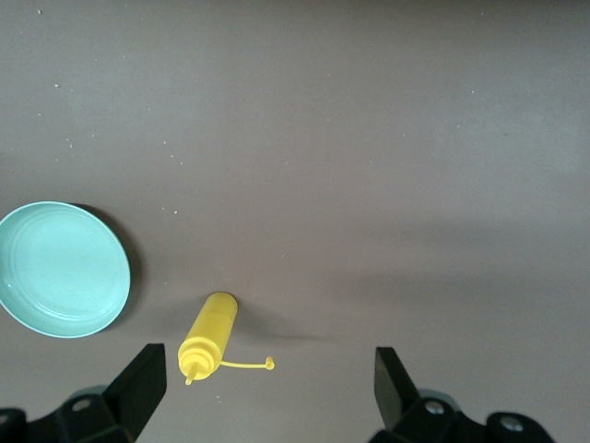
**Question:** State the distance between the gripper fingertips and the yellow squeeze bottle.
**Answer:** 25.1 centimetres from the fingertips.

